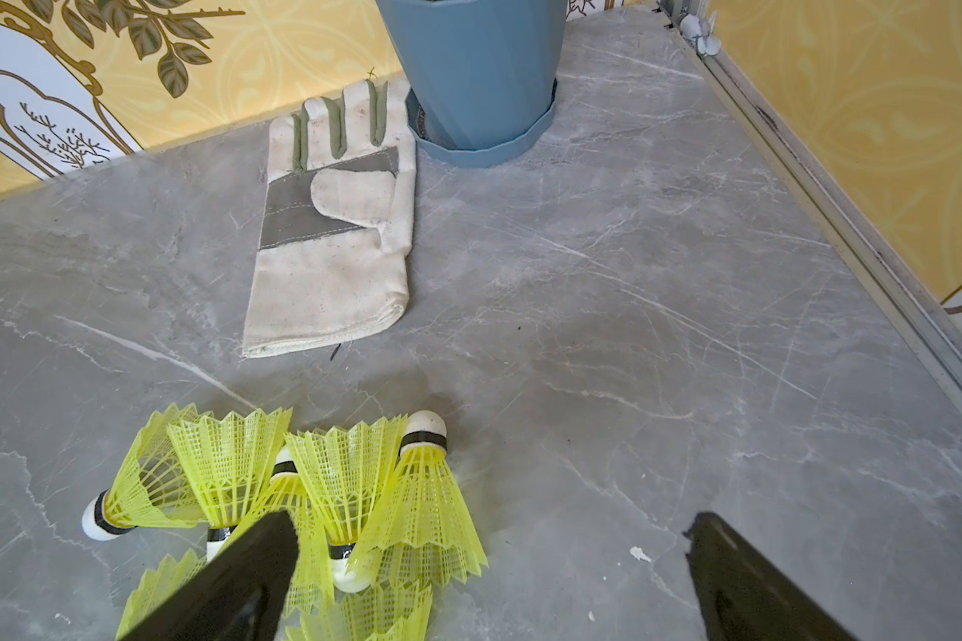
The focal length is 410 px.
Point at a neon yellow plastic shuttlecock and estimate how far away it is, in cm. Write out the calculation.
Position in the image: (343, 639)
Edges: (299, 624), (426, 624)
Size in pixels = 426 - 299 = 127 px
True size: about 6.3 cm
Depth = focal length * true size / size in pixels = 410 * 6.3 / 127 = 20.3 cm
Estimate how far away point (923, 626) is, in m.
0.18
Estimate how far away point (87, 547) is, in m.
0.25
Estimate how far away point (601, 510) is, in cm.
22.3
